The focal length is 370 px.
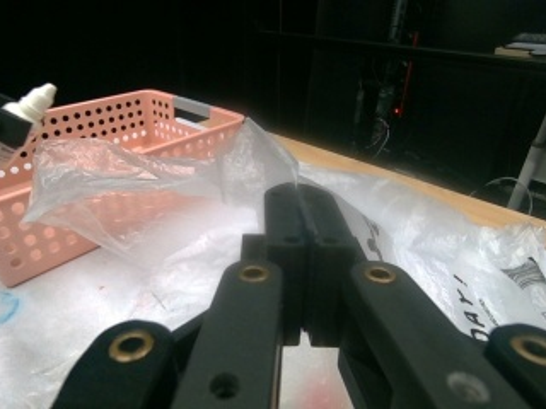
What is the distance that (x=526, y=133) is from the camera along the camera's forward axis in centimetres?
143.4

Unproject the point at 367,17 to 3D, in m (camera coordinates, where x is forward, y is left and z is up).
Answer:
(1.674, -0.426, 0.843)

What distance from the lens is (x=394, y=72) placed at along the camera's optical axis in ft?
6.134

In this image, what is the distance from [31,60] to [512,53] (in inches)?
49.53

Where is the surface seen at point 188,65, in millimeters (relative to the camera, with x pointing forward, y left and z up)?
(1306, 300, 493)

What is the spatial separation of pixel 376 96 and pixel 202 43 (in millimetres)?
975

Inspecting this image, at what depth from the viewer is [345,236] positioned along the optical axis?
0.083 m

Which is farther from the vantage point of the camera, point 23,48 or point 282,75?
point 282,75

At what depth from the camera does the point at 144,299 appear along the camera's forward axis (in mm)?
291

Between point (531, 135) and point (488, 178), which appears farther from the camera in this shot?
point (488, 178)

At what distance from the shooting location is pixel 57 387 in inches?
8.86

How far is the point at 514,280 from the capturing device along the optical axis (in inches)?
11.36

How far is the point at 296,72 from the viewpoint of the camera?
148.7cm

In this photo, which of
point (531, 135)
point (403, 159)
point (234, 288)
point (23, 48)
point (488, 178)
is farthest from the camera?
point (403, 159)

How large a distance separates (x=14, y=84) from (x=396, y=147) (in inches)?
66.13

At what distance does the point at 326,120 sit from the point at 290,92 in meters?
0.235

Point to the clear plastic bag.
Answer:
(152,183)

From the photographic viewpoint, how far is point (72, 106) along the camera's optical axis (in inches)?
18.64
